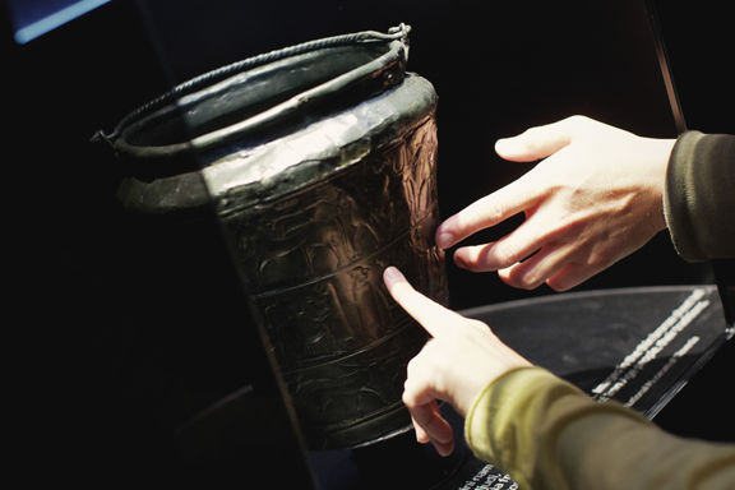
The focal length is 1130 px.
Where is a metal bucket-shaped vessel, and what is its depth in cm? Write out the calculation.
Pixel: (309, 209)
Endpoints: (259, 56), (386, 435)
Span in pixels = √((386 − 259)² + (435 − 56)²) = 400 px
Real span ≈ 25.5 cm
Distance from the camera = focal length × real span ÷ span in pixels = 1130 × 25.5 ÷ 400 = 72.0 cm
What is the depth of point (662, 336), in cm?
97.2
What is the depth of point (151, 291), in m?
0.565
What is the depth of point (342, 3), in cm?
98.4
